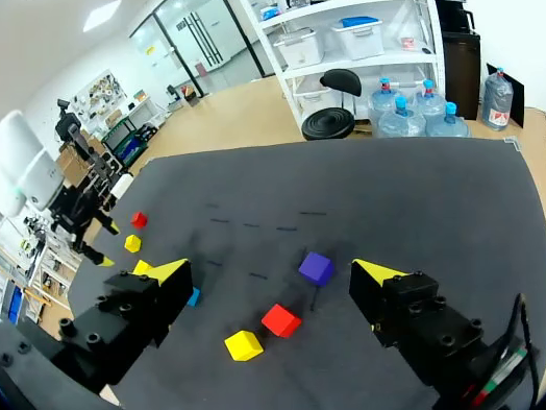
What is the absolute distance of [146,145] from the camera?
11.665 feet

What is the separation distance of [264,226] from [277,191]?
0.248 feet

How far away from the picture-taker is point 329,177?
0.38 m

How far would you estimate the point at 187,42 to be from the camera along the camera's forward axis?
3023mm

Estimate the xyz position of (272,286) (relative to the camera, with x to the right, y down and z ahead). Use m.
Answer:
(-0.001, 0.114, 0.294)

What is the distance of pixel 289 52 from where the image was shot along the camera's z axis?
1215mm

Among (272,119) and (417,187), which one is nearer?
(417,187)

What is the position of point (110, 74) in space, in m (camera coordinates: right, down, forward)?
(-3.258, -2.472, 2.891)

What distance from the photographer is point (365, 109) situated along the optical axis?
1.32 m

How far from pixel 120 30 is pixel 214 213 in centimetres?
528.3

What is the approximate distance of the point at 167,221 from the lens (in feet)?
1.60

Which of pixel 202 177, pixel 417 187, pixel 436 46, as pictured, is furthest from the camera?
pixel 436 46

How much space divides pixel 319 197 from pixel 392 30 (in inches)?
66.51

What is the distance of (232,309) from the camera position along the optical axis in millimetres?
293

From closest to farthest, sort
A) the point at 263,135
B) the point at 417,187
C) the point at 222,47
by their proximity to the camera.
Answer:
the point at 417,187
the point at 263,135
the point at 222,47

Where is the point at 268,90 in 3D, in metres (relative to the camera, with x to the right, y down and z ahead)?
(-0.072, -1.618, 2.822)

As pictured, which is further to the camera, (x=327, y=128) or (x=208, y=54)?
(x=208, y=54)

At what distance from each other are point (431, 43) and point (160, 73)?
4921 mm

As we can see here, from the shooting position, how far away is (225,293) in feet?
1.03

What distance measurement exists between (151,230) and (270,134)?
5.703 feet

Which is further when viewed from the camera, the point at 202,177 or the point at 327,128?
the point at 327,128

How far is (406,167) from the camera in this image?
317mm

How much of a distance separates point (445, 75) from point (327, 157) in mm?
1378
